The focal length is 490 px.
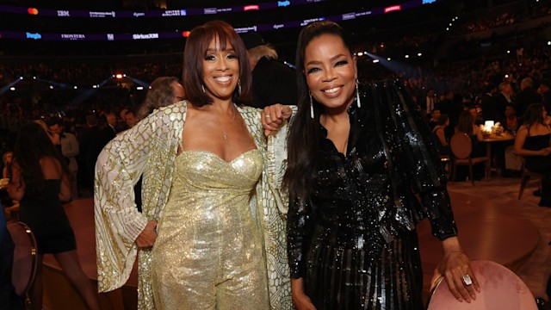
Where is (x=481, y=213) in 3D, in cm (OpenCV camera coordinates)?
(220, 63, 528)

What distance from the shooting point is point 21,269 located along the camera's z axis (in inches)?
102

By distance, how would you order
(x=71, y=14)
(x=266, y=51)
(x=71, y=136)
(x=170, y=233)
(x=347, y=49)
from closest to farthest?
(x=347, y=49) → (x=170, y=233) → (x=266, y=51) → (x=71, y=136) → (x=71, y=14)

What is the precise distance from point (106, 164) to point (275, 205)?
785mm

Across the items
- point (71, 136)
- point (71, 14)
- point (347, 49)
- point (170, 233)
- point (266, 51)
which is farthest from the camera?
point (71, 14)

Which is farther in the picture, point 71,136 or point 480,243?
point 71,136

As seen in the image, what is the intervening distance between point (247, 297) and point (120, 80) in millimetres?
25074

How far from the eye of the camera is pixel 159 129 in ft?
7.06

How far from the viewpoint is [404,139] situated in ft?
5.25

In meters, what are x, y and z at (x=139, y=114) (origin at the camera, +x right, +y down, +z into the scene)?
(-0.97, -0.29, 3.55)

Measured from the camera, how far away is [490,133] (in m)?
8.52

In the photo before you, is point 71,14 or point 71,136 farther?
point 71,14

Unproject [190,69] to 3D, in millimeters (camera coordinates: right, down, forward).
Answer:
(-367, -371, 2141)

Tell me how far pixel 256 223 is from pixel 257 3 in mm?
30472

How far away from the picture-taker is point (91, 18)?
1133 inches

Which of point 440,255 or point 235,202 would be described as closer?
point 235,202

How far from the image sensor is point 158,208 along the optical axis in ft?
7.30

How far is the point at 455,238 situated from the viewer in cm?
153

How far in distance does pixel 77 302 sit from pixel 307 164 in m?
3.21

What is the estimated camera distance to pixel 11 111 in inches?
766

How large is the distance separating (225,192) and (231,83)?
0.48 meters

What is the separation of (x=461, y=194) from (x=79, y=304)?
4.58 metres

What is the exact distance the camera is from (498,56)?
20344 mm
